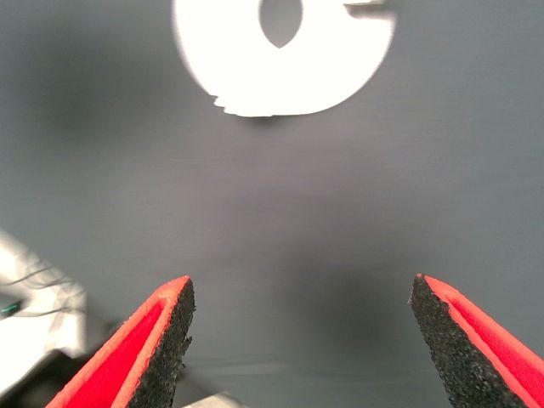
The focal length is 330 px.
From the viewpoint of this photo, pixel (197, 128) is 0.25 metres away.
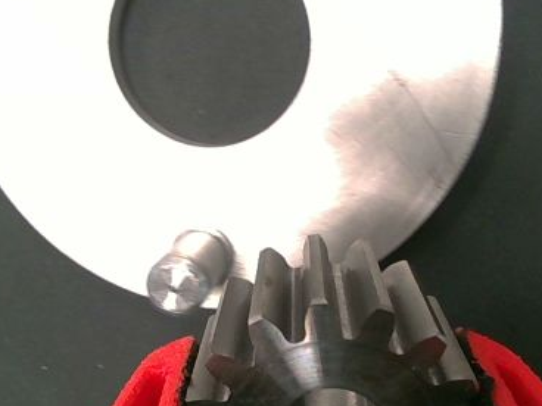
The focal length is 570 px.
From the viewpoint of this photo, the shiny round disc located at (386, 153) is 0.14 metres away.
